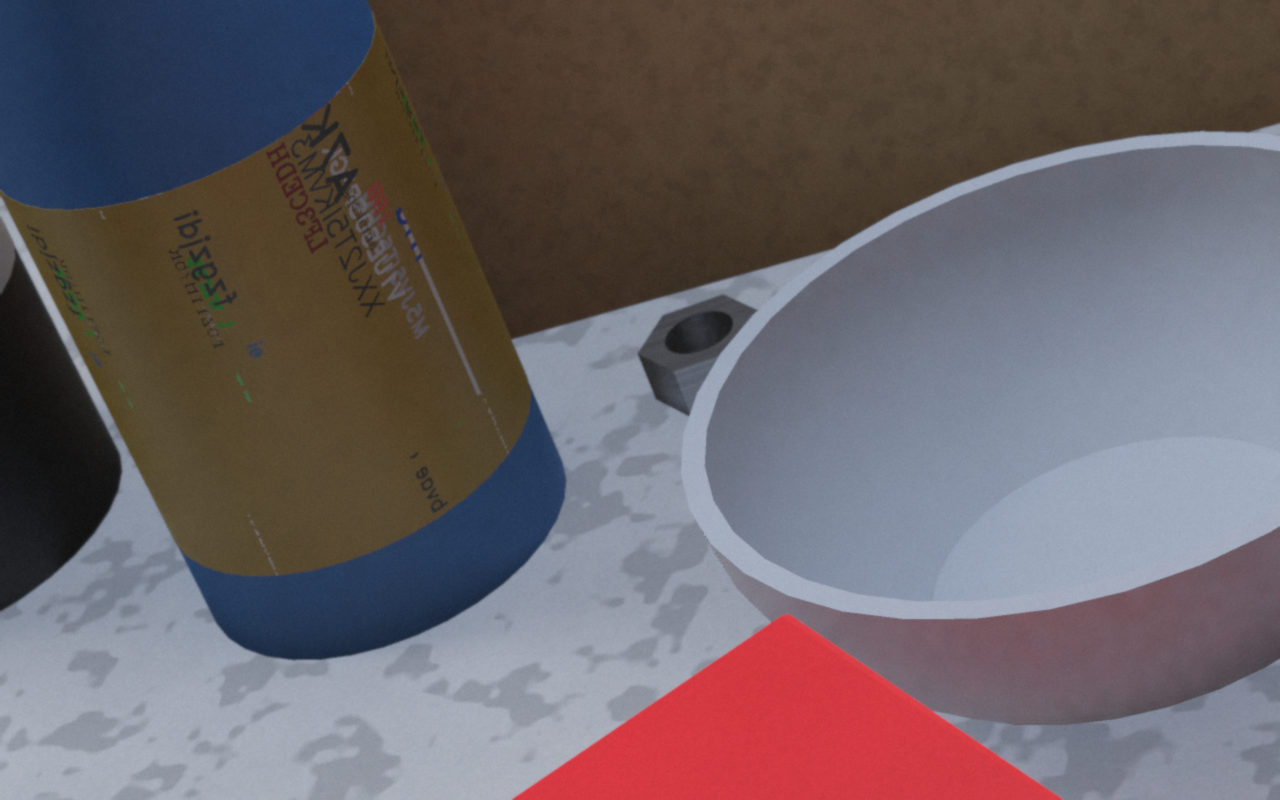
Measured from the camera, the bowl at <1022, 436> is 45.7 cm away.
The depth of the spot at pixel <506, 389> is 48.1 cm.
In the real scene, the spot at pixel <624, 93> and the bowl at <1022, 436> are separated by 9.0 cm, point to point.
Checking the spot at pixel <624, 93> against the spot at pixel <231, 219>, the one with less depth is the spot at pixel <231, 219>.
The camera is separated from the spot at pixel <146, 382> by 46.1 cm.
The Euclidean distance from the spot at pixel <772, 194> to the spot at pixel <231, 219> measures 10.5 cm.
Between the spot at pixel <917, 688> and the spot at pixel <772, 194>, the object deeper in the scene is the spot at pixel <772, 194>.
